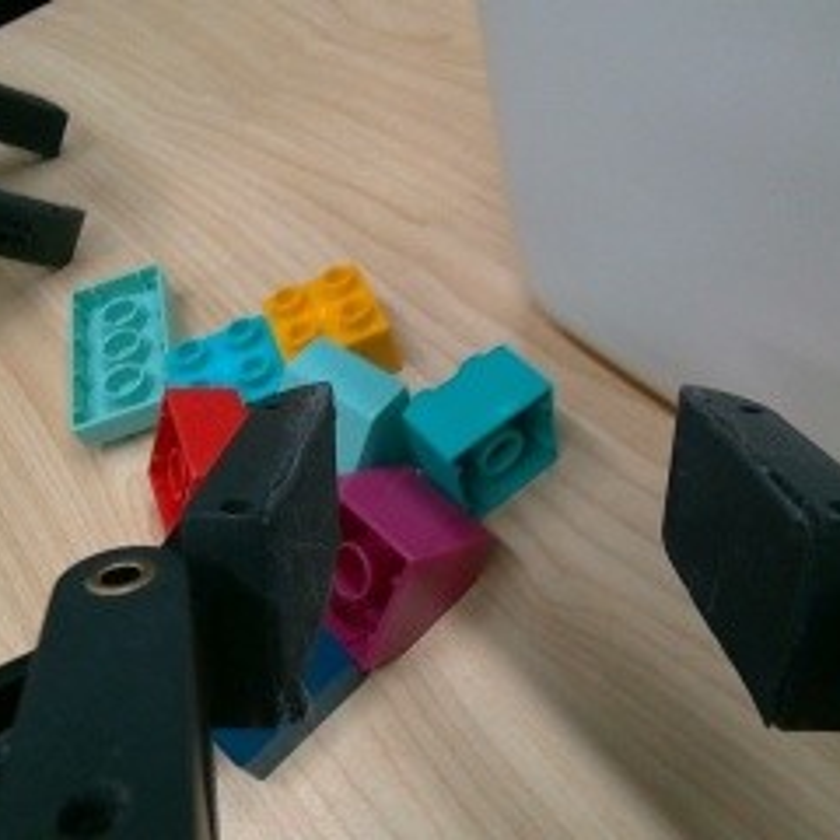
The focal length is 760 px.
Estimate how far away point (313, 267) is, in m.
0.265
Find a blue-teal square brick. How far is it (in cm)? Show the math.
Location: (477, 421)
Endpoints: (429, 472), (545, 382)
Apparent span = √((545 - 429)² + (472 - 382)²) = 147 px
Actual span ≈ 3.4 cm
Depth = focal length · actual span / apparent span = 760 · 3.4 / 147 = 17.6 cm
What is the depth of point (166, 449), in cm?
20.2
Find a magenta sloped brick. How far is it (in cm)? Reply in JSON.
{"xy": [414, 544], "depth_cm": 16.3}
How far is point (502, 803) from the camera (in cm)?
15.5
